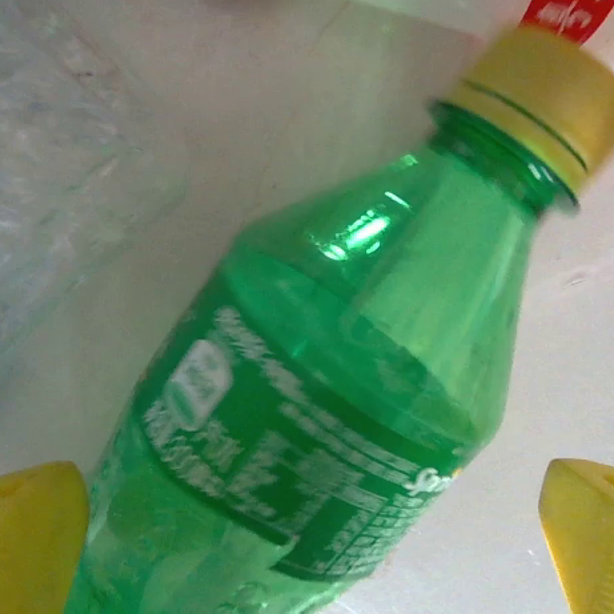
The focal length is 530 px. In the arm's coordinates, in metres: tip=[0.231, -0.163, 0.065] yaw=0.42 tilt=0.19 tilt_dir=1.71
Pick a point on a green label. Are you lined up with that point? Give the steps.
Green label: at (272, 448)
Going straight down, the gripper lands at: (313, 488)
Gap right in the image: about -0.007 m
Gap up in the image: about 0.016 m
Image right, in the arm's axes = (cos(yaw), sin(yaw)) = (cos(0.42), sin(0.42)) = (0.913, 0.408)
Image up, in the arm's axes = (-sin(yaw), cos(yaw)) = (-0.408, 0.913)
Move = gap right * image right + gap up * image up = -0.007 * (0.913, 0.408) + 0.016 * (-0.408, 0.913) = (-0.013, 0.012) m
Target = tip + move = (0.231, -0.163) + (-0.013, 0.012) = (0.218, -0.151) m
Length of the move = sqrt((-0.013)^2 + 0.012^2) = 0.018 m
Lined up (within 0.02 m)? 0.018 < 0.02, so yes
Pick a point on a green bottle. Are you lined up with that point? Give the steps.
Green bottle: at (325, 386)
Going straight down, the gripper lands at: (313, 488)
Gap right in the image: about 0.002 m
Gap up in the image: about 0.026 m
Image right, in the arm's axes = (cos(yaw), sin(yaw)) = (cos(0.42), sin(0.42)) = (0.913, 0.408)
Image up, in the arm's axes = (-sin(yaw), cos(yaw)) = (-0.408, 0.913)
Move = gap right * image right + gap up * image up = 0.002 * (0.913, 0.408) + 0.026 * (-0.408, 0.913) = (-0.009, 0.025) m
Target = tip + move = (0.231, -0.163) + (-0.009, 0.025) = (0.222, -0.138) m
Length of the move = sqrt((-0.009)^2 + 0.025^2) = 0.027 m
Lined up (within 0.02 m)? 0.027 >= 0.02, so no
